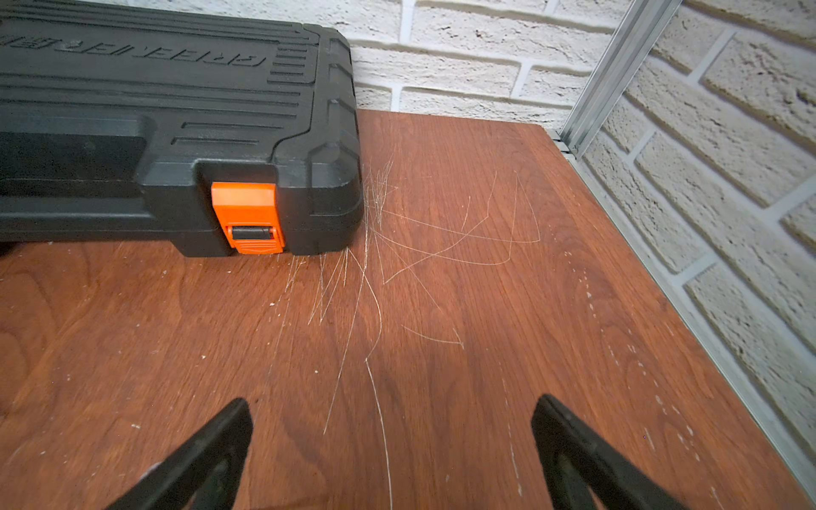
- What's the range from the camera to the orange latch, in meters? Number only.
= 0.166
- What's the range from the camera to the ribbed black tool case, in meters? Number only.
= 0.168
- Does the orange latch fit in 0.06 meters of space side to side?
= yep
